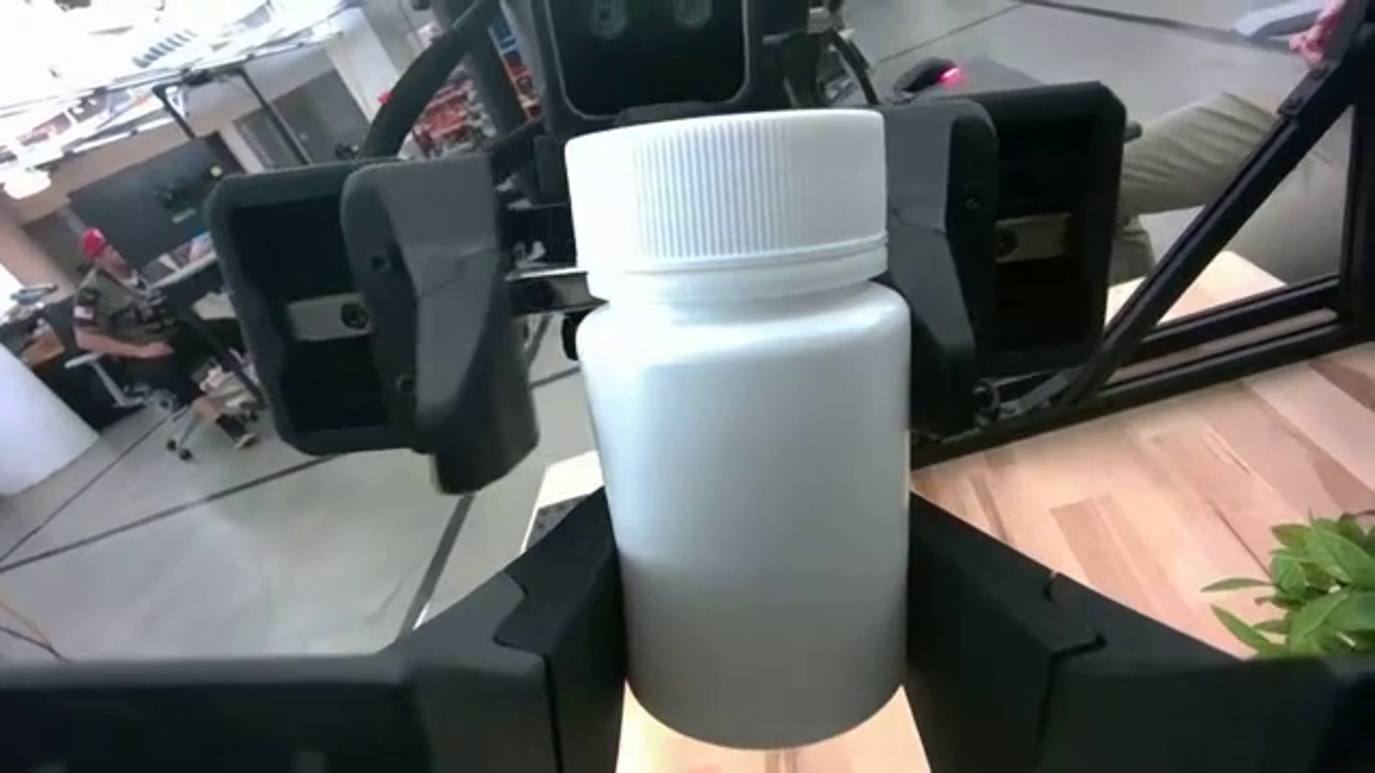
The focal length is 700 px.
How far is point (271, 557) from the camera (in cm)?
300.8
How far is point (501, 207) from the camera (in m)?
0.14
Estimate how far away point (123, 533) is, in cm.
390.2
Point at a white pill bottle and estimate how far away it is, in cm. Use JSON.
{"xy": [742, 342], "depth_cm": 6.7}
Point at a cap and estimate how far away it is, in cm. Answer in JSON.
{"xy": [746, 192], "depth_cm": 6.6}
